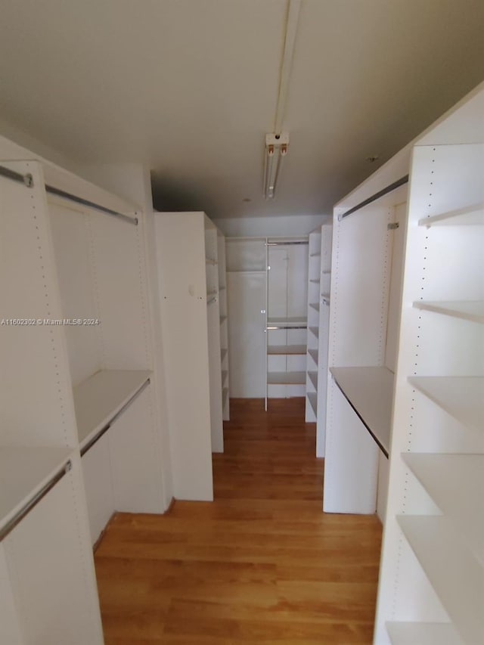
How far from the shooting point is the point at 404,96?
110 cm

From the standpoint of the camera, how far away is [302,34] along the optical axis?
0.81 meters

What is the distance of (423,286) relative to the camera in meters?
1.02

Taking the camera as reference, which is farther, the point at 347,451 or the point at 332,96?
the point at 347,451

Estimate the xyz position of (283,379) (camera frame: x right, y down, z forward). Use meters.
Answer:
(0.58, 0.80, 3.96)

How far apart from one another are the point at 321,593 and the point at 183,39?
256cm

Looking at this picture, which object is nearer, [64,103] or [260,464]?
[64,103]

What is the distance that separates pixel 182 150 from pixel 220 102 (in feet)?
1.68

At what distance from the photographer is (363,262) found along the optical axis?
6.07ft

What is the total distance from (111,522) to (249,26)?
2.83 metres

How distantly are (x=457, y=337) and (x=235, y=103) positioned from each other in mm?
1246

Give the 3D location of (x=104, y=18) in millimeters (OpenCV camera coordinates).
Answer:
(-366, -810, 750)

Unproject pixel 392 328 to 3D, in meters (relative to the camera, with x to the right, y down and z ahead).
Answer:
(0.99, 0.04, 1.86)

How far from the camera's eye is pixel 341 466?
2064mm

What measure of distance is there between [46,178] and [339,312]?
1711 mm

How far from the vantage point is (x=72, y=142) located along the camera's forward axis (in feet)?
4.77

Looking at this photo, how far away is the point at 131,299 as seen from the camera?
72.7 inches

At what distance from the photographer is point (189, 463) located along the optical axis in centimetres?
223

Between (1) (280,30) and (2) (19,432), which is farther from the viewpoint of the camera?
(2) (19,432)

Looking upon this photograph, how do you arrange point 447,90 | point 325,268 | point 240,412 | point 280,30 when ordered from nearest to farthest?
1. point 280,30
2. point 447,90
3. point 325,268
4. point 240,412

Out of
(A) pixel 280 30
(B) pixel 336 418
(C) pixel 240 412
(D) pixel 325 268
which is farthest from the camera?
(C) pixel 240 412

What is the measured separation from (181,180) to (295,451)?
2.70m

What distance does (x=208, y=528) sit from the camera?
2021 mm
